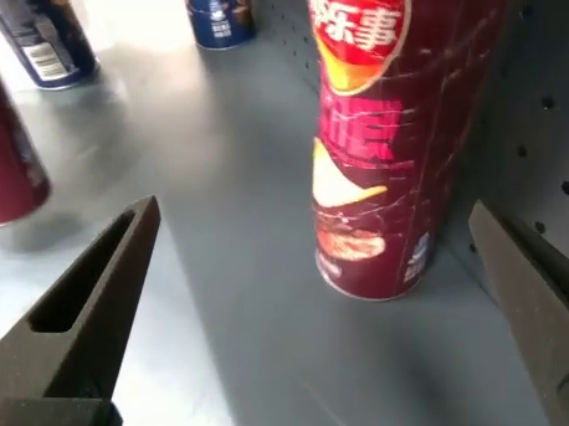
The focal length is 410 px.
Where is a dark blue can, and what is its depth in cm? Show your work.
Location: (223, 24)
Edges: (191, 24), (254, 24)
Apparent span = 254 − 191 = 63 px
True span ≈ 6.4 cm
Distance = focal length × true span / apparent span = 410 × 6.4 / 63 = 41.7 cm
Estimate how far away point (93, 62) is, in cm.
41.0
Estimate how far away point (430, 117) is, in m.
0.137
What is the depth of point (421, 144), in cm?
14.5
